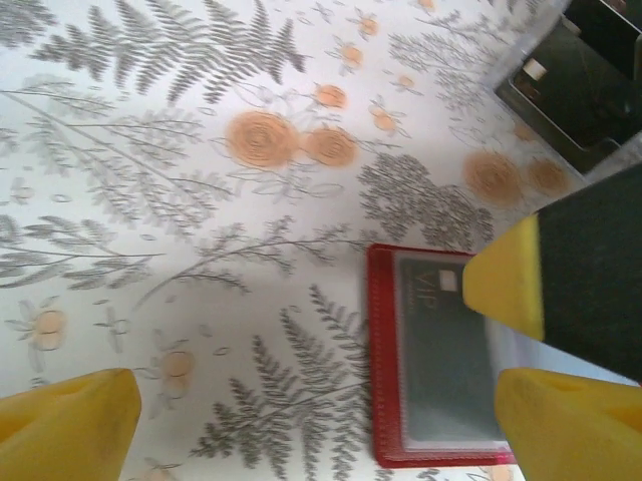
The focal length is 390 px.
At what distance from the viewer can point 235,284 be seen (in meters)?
0.191

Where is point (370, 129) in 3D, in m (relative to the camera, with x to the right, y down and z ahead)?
(0.029, -0.070, 0.246)

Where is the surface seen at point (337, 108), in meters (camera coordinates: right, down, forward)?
(0.008, -0.084, 0.248)

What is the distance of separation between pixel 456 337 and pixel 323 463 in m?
0.086

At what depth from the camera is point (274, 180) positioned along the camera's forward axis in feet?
0.716

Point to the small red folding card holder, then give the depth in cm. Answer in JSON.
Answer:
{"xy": [379, 361], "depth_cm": 18.4}

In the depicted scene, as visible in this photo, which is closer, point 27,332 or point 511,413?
point 511,413

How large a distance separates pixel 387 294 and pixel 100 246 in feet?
0.464

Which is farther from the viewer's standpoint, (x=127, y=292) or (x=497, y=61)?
(x=497, y=61)

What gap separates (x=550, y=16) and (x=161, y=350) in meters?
0.302

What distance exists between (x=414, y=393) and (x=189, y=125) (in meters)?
0.186

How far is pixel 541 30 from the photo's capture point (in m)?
0.255

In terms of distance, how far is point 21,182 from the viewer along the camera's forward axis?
191 millimetres

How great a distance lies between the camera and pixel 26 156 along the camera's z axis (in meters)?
0.196

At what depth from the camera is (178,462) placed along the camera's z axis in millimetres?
157

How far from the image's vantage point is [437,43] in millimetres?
292

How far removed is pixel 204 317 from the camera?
0.597 ft

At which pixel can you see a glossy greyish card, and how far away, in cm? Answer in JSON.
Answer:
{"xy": [447, 351], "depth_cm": 19.0}

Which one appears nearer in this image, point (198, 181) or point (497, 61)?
point (198, 181)
